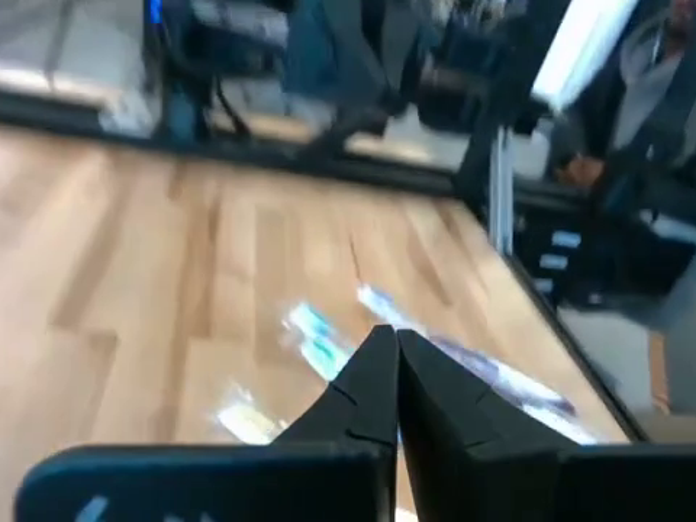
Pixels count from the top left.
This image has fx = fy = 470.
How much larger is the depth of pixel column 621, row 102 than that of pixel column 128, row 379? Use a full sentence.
The offset in depth of pixel column 621, row 102 relative to pixel column 128, row 379 is 946 mm.
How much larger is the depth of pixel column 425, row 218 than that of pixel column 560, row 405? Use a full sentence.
The offset in depth of pixel column 425, row 218 relative to pixel column 560, row 405 is 218 mm.
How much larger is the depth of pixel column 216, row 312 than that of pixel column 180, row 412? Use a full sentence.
The offset in depth of pixel column 216, row 312 relative to pixel column 180, row 412 is 73 mm.
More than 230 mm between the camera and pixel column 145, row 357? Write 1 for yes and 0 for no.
1
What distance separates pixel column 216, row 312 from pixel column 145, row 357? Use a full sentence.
Pixel column 216, row 312 and pixel column 145, row 357 are 62 mm apart.
